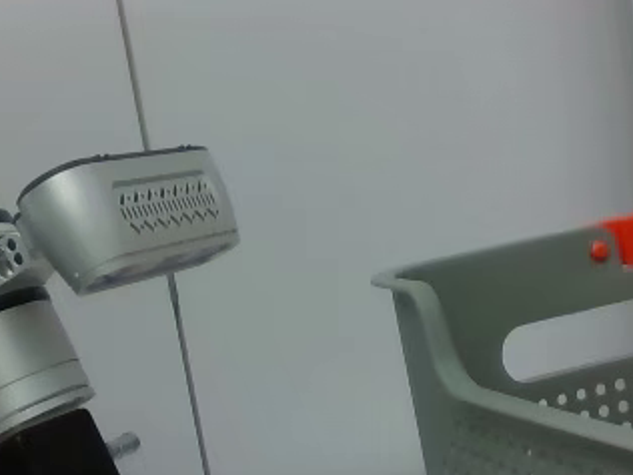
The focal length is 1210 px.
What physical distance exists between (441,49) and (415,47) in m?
0.02

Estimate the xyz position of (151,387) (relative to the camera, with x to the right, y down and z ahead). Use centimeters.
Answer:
(-11.2, 10.2, 81.4)

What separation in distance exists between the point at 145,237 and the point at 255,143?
0.34 m

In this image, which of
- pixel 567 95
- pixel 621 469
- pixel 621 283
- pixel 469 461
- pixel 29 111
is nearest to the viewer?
pixel 621 469

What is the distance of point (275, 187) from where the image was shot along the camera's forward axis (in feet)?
2.75

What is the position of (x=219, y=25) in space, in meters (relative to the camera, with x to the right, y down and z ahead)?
(-0.065, -0.142, 0.817)

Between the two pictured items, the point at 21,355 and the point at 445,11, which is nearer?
the point at 21,355

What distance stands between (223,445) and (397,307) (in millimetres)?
372

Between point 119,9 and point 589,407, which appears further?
point 119,9

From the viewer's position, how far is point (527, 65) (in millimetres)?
892

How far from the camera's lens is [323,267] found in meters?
0.85

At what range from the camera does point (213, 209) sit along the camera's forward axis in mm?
528

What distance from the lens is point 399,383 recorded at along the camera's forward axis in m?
0.88

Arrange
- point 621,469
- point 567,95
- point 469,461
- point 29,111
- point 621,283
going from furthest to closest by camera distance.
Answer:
point 567,95, point 29,111, point 621,283, point 469,461, point 621,469

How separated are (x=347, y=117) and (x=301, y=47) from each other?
0.06 meters

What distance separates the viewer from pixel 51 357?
1.628 feet

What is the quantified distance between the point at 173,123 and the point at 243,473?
24.7 centimetres

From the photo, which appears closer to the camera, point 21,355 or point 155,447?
point 21,355

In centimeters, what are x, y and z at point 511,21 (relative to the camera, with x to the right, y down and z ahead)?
(13.7, -15.2, 88.5)

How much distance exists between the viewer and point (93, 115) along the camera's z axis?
0.79m

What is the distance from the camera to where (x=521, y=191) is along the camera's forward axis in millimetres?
897

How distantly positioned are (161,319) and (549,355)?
0.969ft

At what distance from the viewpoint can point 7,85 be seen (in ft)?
2.53
